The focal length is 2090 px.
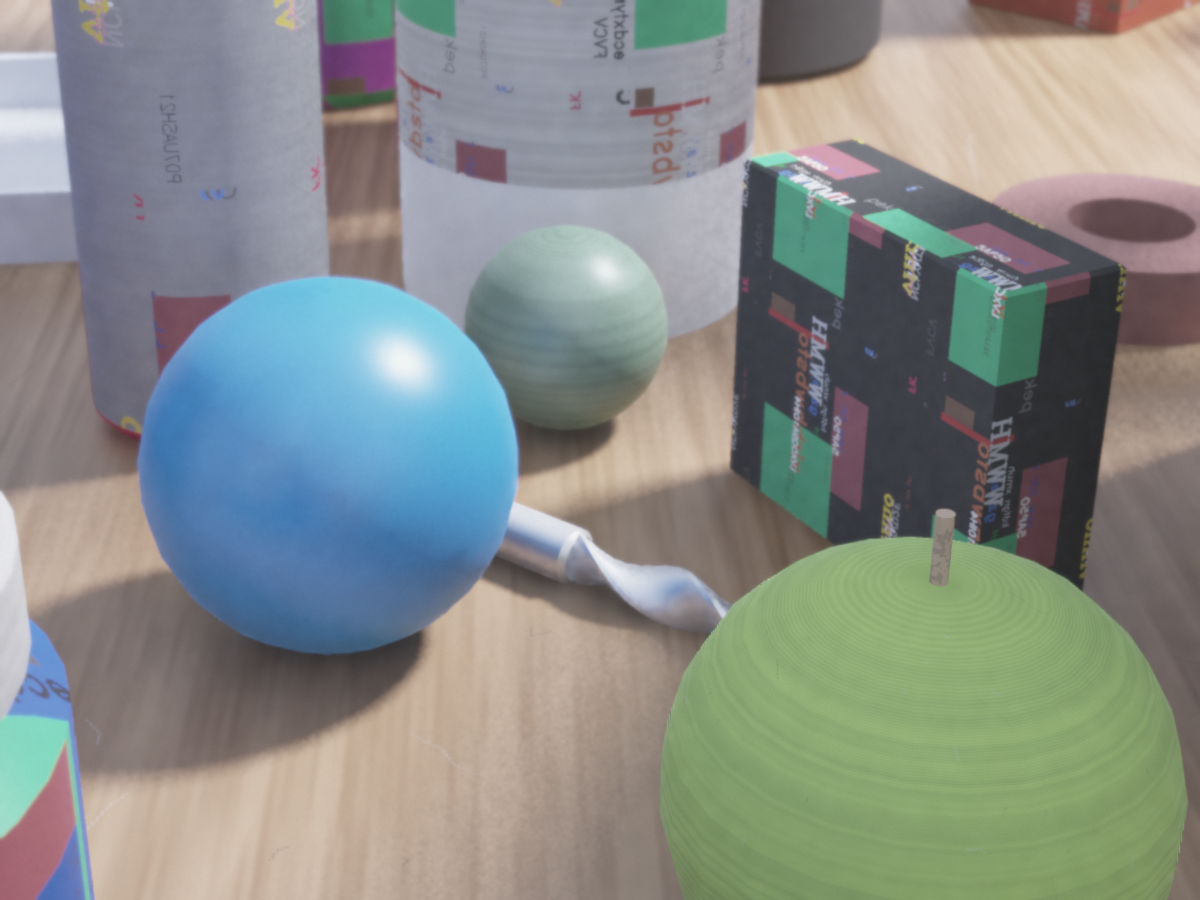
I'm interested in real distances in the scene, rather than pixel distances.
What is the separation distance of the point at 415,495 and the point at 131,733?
0.07 metres

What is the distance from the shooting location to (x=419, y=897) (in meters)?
0.32

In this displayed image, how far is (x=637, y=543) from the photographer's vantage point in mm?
416

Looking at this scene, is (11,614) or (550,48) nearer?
(11,614)

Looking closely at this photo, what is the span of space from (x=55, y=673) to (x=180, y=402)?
151 mm

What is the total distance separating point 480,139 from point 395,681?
159 millimetres

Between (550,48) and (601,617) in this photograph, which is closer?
(601,617)

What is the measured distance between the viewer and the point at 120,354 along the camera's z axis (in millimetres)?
438

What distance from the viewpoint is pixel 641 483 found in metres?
0.44

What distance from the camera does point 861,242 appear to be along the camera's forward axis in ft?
1.26

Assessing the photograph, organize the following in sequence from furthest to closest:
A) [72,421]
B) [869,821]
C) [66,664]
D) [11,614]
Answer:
1. [72,421]
2. [66,664]
3. [869,821]
4. [11,614]

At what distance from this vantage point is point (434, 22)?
478 millimetres

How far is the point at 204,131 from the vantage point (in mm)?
412

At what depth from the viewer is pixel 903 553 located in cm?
28.3

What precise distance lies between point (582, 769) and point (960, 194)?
0.13m

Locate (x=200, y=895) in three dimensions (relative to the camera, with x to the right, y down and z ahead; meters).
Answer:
(-0.061, 0.068, 0.317)

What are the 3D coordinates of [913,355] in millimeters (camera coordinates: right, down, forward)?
(57, -17, 378)
